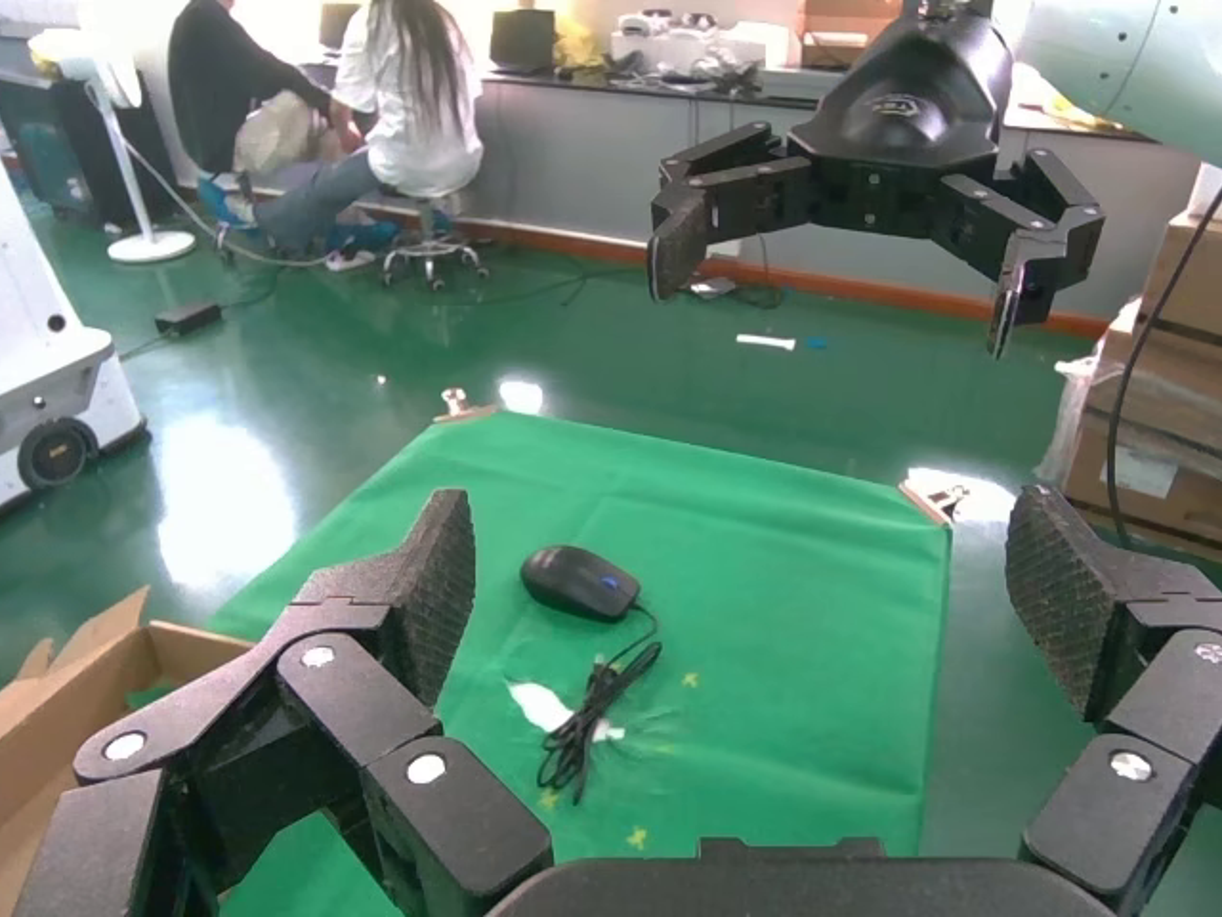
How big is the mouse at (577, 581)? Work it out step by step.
True size ≈ 10.1 cm
Opposite edges: (523, 563), (637, 601)
Apparent size = √((637 − 523)² + (601 − 563)²) = 120 px
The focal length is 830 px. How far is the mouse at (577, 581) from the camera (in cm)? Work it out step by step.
Distance = focal length × true size / apparent size = 830 × 10.1 / 120 = 69.9 cm
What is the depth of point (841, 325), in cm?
291.8
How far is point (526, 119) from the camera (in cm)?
314.7
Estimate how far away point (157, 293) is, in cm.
303.5
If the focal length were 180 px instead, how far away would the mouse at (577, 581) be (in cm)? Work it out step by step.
Distance = focal length × true size / apparent size = 180 × 10.1 / 120 = 15.2 cm
